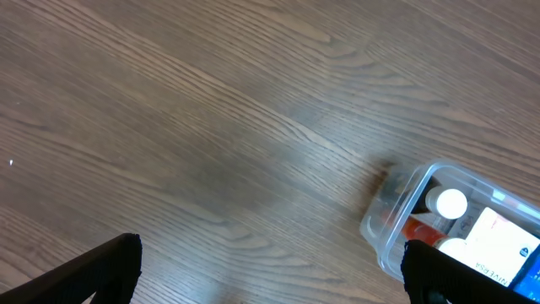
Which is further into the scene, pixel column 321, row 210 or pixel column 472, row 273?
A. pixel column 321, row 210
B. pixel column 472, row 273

A. pixel column 321, row 210

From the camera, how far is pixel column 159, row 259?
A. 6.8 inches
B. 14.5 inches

B. 14.5 inches

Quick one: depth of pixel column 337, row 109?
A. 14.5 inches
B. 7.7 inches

A. 14.5 inches

